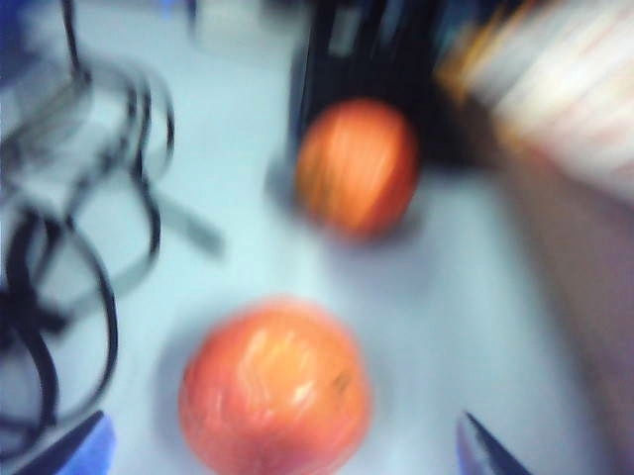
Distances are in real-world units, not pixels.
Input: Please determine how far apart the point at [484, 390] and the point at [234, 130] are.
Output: ~238 millimeters
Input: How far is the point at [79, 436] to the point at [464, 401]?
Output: ~203 millimeters
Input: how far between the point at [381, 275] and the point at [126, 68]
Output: ~250 millimeters
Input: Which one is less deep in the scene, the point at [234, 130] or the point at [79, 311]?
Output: the point at [79, 311]
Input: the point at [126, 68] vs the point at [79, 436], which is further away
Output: the point at [126, 68]
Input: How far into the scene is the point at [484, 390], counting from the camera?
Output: ~246 millimeters
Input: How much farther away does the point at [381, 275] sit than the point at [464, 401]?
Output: ~38 millimeters
